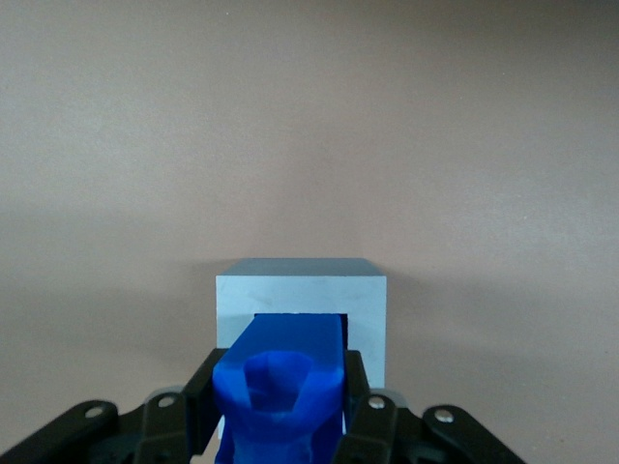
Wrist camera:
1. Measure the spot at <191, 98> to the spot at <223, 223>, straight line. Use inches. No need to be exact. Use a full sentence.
The distance from the spot at <191, 98> to the spot at <223, 223> is 4 inches.
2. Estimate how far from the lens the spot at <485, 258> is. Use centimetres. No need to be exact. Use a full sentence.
In this image, the depth of the spot at <485, 258> is roughly 28 centimetres.
